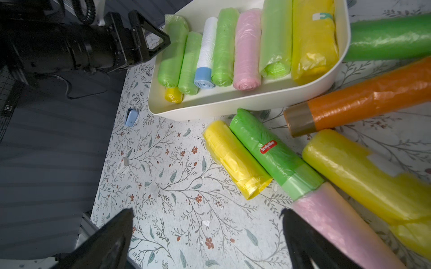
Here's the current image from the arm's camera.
Kindly provide the distance between the point at (368, 75) and the storage box seen at (233, 102). [millimeters]
182

Kindly provide the distance between the dark green roll seen at (272, 153) and the yellow roll seen at (235, 160). [millimeters]
54

Kindly provide the distance between the pink roll seen at (338, 228) and the point at (87, 206). [millimeters]
801

